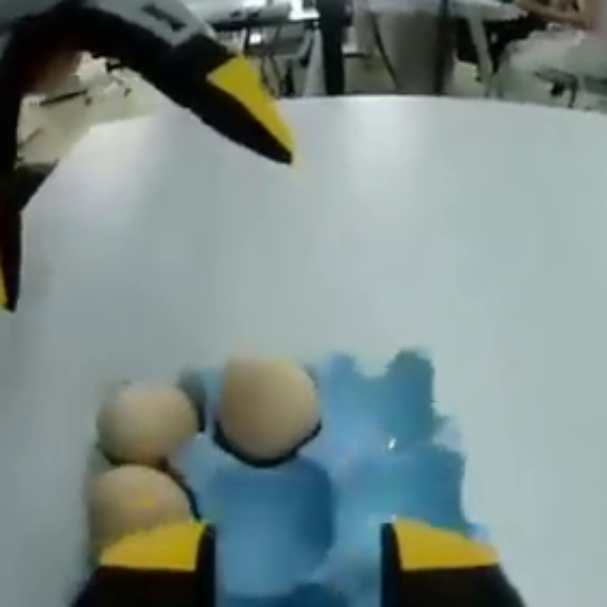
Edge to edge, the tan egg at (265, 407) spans 0.037 meters.
